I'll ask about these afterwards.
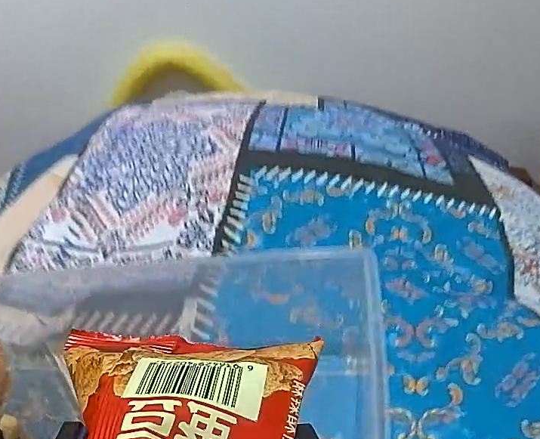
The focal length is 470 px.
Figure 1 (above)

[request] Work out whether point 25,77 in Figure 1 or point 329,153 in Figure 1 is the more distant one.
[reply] point 25,77 in Figure 1
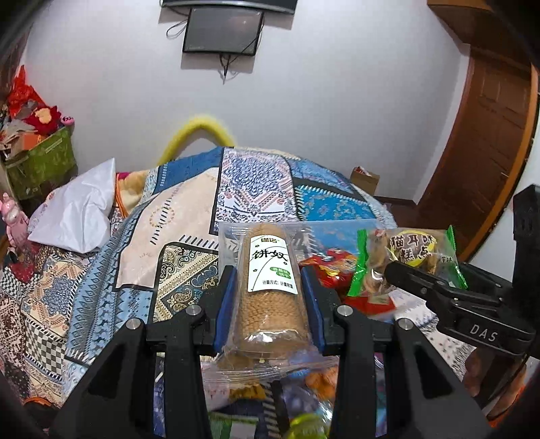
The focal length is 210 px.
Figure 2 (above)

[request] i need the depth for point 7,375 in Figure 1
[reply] 5.6 inches
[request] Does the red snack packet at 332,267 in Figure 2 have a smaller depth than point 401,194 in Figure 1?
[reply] yes
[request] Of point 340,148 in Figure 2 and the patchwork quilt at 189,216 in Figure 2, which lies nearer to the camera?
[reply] the patchwork quilt at 189,216 in Figure 2
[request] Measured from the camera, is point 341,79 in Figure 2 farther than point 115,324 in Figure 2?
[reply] yes
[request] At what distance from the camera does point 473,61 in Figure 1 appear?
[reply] 45.0 inches
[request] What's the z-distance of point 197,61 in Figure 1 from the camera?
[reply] 47.1 inches
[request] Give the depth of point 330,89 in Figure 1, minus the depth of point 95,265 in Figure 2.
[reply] 37.6 inches
